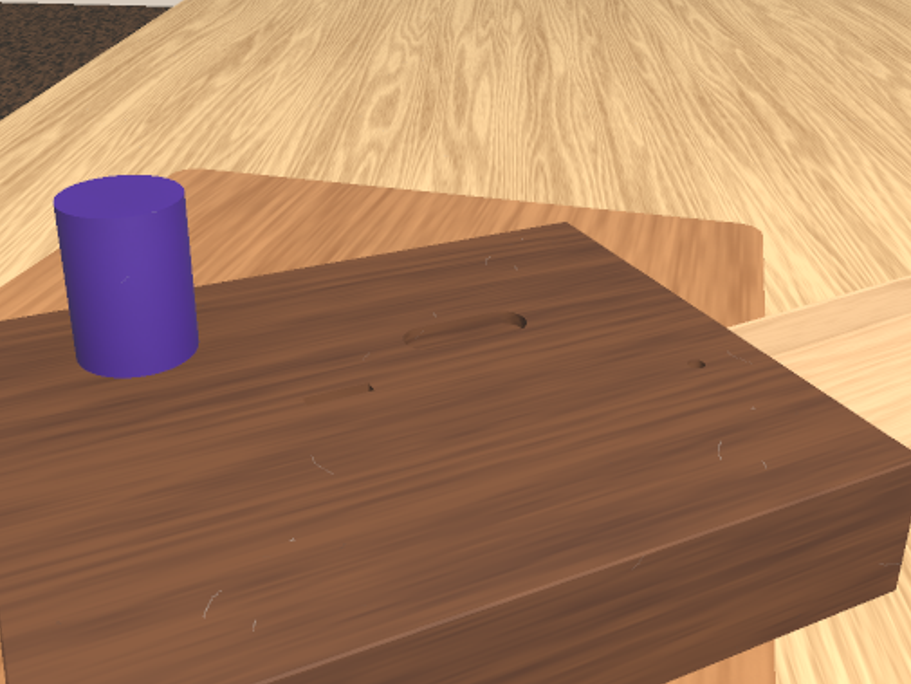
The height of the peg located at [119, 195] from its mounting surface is 2 inches.
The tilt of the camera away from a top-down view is 62 degrees.
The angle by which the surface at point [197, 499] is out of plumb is 90 degrees.
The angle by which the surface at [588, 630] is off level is 90 degrees.
